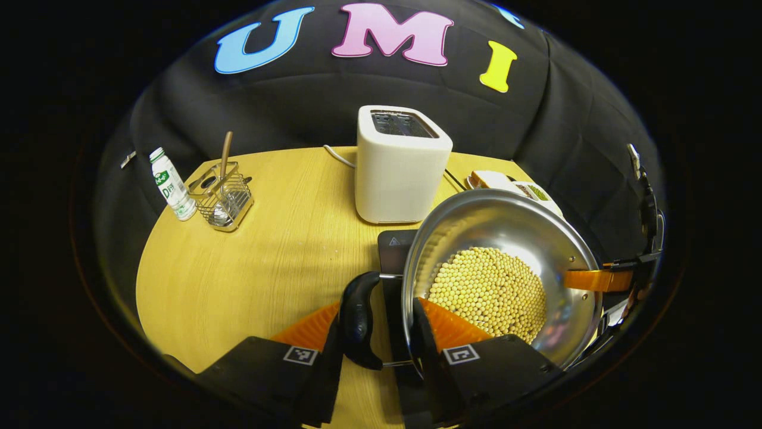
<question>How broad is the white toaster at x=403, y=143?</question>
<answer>roughly 11.2 centimetres</answer>
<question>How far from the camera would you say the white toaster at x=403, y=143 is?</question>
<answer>I'd say 19.4 centimetres.</answer>
